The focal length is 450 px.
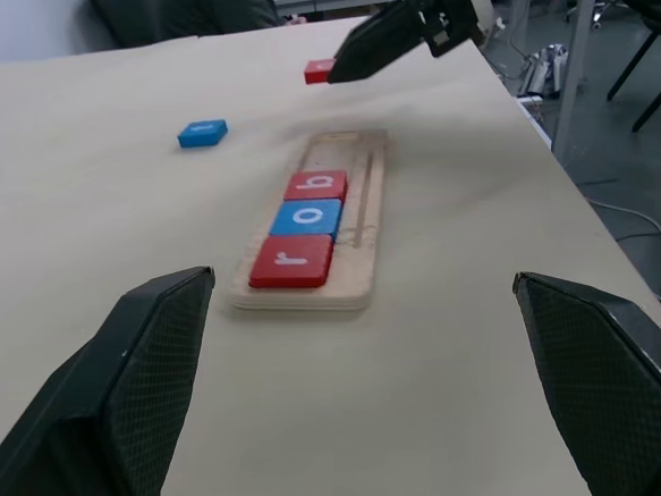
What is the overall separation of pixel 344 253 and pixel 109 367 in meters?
0.160

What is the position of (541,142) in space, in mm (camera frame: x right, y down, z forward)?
(142, -71, 298)

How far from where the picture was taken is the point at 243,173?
0.321 meters

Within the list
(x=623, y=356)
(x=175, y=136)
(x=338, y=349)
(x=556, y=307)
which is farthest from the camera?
(x=175, y=136)

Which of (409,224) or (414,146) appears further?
(414,146)

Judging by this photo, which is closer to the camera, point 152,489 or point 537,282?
point 152,489

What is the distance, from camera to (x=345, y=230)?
232 millimetres

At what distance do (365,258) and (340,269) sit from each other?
1.4 cm

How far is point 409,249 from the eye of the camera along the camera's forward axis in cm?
22.4

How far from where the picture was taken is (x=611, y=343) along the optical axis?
0.222 ft

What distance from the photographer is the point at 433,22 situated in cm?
28.0

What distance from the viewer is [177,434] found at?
0.079 metres

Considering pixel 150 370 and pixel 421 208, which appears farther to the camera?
pixel 421 208

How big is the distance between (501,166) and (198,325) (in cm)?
23.9

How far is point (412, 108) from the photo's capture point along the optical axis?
376 millimetres

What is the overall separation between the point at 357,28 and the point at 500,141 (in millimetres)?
127

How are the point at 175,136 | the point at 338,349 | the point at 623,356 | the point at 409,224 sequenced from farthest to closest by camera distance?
1. the point at 175,136
2. the point at 409,224
3. the point at 338,349
4. the point at 623,356

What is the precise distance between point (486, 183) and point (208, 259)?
16.8cm

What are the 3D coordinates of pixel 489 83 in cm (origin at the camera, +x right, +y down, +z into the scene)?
(14.5, -15.0, 40.5)

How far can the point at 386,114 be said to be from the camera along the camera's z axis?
0.372 metres

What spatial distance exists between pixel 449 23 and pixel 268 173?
0.499ft

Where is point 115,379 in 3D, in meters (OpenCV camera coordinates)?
(-0.029, 0.018, 0.060)

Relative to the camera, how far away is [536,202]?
243 mm
